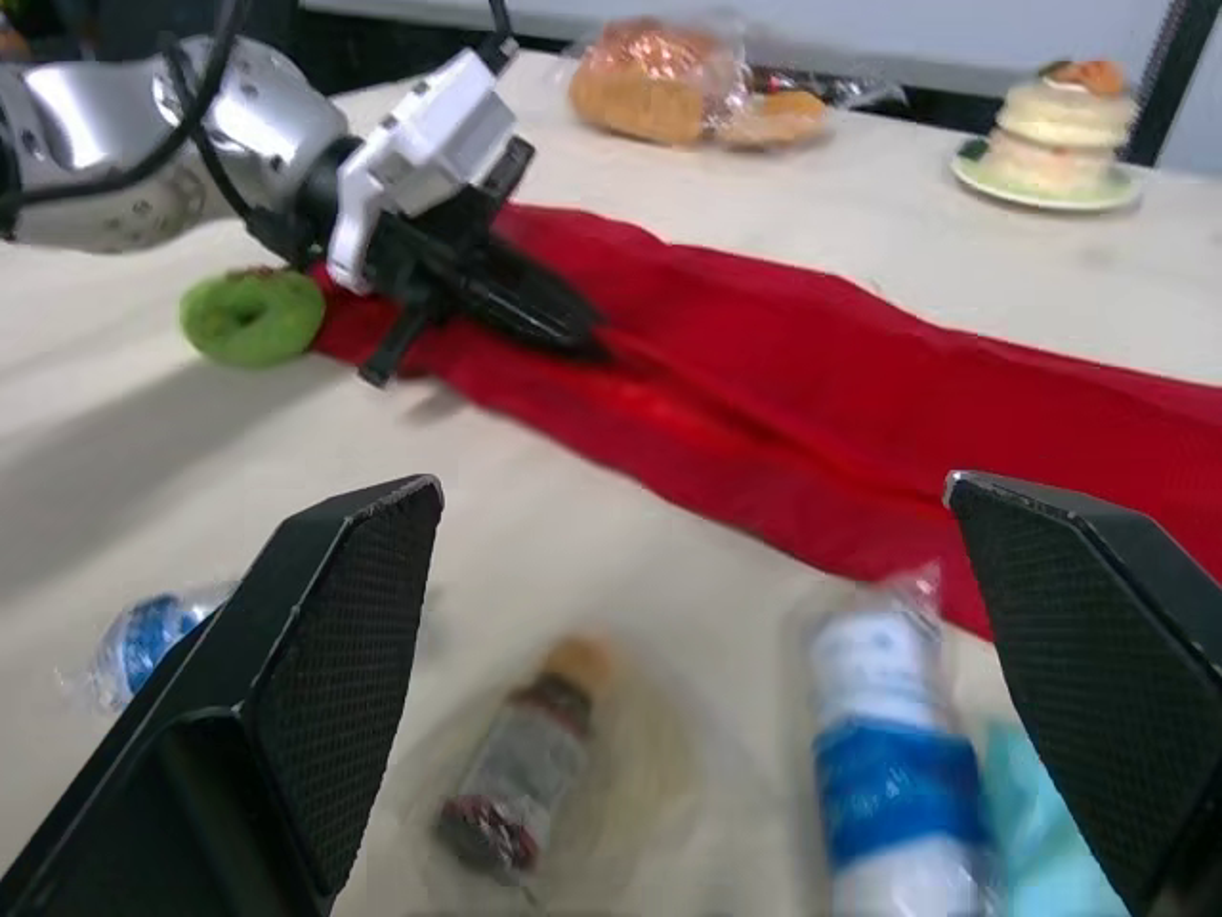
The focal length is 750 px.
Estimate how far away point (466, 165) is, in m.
0.260
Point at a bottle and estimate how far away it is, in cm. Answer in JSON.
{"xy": [493, 822], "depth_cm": 16.9}
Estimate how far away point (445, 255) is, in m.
0.294
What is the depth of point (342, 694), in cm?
6.9
